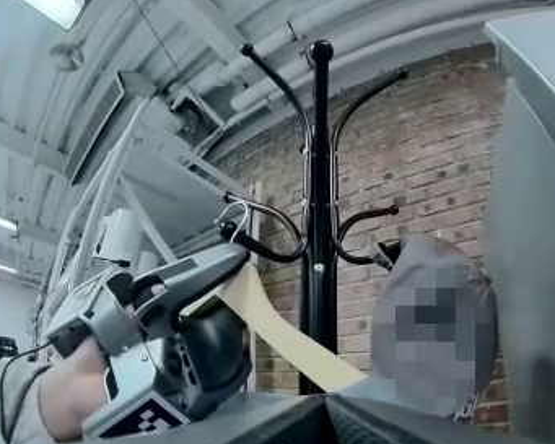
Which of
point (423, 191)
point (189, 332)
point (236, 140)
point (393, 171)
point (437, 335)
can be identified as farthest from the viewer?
point (236, 140)

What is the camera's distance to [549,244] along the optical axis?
17.9 cm

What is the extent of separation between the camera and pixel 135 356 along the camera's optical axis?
14.4 cm

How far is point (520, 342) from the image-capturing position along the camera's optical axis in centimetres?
27.8

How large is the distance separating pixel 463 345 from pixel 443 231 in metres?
0.651

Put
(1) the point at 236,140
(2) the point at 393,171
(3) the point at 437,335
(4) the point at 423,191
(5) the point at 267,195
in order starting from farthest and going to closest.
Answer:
(1) the point at 236,140 → (5) the point at 267,195 → (2) the point at 393,171 → (4) the point at 423,191 → (3) the point at 437,335

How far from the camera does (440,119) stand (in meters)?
0.858

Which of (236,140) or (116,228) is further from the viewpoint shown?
(236,140)

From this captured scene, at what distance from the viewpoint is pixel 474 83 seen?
32.54 inches

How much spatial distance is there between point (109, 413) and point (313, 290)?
9.77 inches

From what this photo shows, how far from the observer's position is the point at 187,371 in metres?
0.176

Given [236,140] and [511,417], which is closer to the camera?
[511,417]

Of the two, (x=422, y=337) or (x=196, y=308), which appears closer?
(x=422, y=337)

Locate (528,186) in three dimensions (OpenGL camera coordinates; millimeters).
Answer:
(301, 63, -215)

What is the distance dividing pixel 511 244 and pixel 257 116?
66.46 inches

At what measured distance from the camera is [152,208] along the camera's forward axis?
3.863 ft

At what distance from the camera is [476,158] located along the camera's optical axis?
2.298ft

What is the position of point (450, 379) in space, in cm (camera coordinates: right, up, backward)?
(13.8, -12.4, -14.1)

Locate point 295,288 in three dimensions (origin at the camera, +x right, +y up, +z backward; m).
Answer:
(0.067, -0.260, -0.938)

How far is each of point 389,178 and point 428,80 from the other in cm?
58.1

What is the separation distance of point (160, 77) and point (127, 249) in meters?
1.402

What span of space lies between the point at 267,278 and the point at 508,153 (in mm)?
942

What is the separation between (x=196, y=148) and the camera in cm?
168.4
